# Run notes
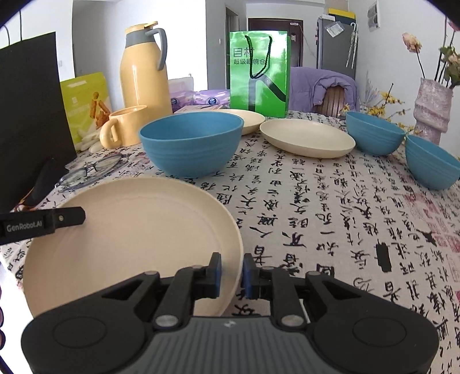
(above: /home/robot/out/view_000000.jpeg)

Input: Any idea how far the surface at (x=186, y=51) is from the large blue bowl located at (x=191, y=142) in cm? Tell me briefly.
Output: Roughly 300.8 centimetres in a straight line.
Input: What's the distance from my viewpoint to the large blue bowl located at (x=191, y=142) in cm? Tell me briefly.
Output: The camera is 23.2 centimetres from the large blue bowl located at (x=191, y=142).
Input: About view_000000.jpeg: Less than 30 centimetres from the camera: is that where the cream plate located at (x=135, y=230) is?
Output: Yes
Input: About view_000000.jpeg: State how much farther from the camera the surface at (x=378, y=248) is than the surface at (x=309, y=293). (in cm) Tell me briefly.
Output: About 10.9 centimetres further away.
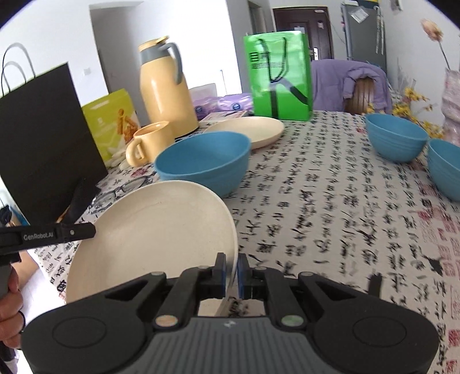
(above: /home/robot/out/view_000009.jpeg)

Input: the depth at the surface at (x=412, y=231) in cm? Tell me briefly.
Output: It's about 21.2 centimetres away.
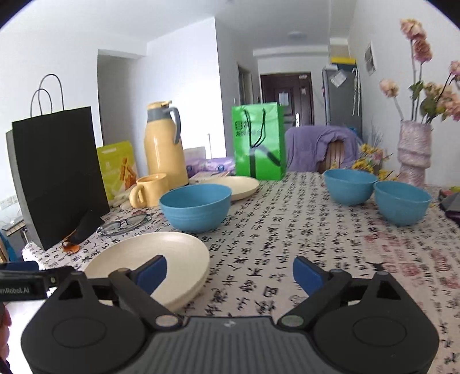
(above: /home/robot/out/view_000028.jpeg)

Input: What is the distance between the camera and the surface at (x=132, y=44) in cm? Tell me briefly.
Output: Close to 256.8 centimetres.
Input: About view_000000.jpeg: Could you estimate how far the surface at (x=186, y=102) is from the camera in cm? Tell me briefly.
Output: I'd say 66.6 centimetres.
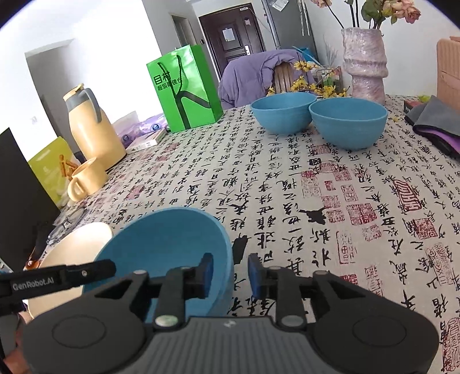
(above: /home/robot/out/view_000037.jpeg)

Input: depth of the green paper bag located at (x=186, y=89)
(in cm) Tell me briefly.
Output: About 60.1 centimetres.
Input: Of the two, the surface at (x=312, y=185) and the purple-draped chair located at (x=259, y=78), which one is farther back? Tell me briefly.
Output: The purple-draped chair located at (x=259, y=78) is the more distant one.
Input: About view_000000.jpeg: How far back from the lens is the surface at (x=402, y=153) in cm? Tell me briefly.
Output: Looks like 42.2 centimetres.
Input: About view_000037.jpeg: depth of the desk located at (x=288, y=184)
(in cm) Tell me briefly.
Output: Looks like 31.6 centimetres.
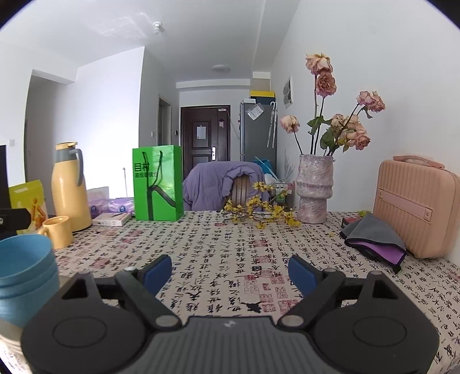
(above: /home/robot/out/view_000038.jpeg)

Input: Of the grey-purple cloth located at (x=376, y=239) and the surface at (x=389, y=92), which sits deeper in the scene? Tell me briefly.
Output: I think the surface at (x=389, y=92).
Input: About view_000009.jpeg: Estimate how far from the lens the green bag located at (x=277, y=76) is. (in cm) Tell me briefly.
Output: The depth is 52.7 centimetres.
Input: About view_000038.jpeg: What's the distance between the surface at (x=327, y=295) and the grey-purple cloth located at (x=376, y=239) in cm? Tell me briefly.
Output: Around 51.8 centimetres.
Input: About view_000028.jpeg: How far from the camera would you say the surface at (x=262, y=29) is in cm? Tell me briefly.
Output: Somewhere near 279.1 centimetres.
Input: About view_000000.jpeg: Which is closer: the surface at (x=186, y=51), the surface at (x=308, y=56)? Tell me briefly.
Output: The surface at (x=186, y=51) is nearer.
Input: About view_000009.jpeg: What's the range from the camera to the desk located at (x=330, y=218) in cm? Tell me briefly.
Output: 26.5 centimetres.
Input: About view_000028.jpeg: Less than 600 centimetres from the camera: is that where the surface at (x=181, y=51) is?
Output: Yes
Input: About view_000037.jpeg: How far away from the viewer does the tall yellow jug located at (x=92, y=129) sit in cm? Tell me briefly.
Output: About 56.2 centimetres from the camera.
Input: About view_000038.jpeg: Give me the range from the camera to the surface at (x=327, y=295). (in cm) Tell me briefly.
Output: Roughly 6.8 centimetres.
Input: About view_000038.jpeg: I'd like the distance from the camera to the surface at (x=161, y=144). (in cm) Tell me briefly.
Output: Around 406.1 centimetres.
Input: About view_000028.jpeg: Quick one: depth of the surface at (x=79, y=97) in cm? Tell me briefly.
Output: The surface at (x=79, y=97) sits about 205.6 centimetres away.
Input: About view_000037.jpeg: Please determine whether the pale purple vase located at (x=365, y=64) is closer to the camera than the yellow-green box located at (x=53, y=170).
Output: Yes
